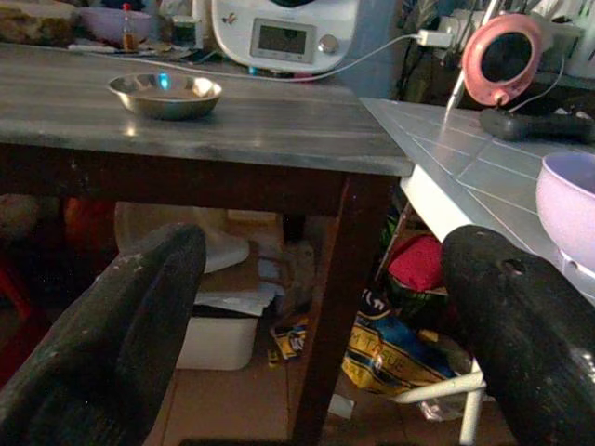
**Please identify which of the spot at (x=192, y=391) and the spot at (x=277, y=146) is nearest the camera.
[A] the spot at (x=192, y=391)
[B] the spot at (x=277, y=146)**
B

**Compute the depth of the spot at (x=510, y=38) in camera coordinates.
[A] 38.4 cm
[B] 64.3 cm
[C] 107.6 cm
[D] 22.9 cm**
B

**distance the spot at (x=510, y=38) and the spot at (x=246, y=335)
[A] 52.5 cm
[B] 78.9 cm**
B

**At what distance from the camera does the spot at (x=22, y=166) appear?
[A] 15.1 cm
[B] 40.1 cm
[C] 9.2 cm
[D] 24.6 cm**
B

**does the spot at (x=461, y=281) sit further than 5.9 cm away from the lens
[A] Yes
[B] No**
A

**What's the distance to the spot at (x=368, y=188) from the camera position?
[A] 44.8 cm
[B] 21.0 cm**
A

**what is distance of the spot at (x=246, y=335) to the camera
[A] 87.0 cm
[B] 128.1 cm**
A

